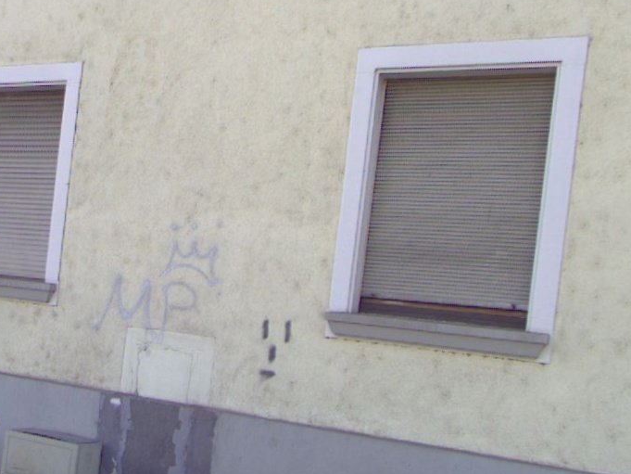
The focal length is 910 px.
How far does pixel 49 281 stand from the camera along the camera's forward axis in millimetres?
7830

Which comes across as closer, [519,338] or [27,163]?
[519,338]

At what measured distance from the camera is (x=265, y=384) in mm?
7111

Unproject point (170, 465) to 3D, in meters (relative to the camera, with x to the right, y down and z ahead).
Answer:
(-1.15, 1.75, 7.17)

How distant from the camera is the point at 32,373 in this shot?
25.5 ft

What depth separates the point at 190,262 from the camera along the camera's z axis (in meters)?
7.46

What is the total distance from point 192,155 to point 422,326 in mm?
2318

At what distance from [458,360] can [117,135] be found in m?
3.34

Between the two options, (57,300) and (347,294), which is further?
(57,300)

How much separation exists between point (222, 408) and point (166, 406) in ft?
1.57

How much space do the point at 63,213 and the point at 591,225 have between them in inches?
164

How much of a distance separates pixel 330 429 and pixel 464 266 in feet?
4.83

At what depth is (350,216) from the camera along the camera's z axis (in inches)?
278

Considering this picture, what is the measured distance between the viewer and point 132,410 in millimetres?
7378

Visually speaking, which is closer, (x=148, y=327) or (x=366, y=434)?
(x=366, y=434)

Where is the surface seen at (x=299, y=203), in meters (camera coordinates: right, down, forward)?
(-0.14, -0.25, 7.20)

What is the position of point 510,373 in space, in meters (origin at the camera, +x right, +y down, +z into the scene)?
(1.28, 0.90, 6.59)

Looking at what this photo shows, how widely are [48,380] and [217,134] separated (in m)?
2.54

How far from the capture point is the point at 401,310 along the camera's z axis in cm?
706

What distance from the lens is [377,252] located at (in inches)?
282

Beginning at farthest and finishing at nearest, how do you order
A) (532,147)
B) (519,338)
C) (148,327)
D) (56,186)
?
(56,186)
(148,327)
(532,147)
(519,338)

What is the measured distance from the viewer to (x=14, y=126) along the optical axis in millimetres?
8389

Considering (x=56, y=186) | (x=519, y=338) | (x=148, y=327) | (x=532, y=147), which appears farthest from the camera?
(x=56, y=186)
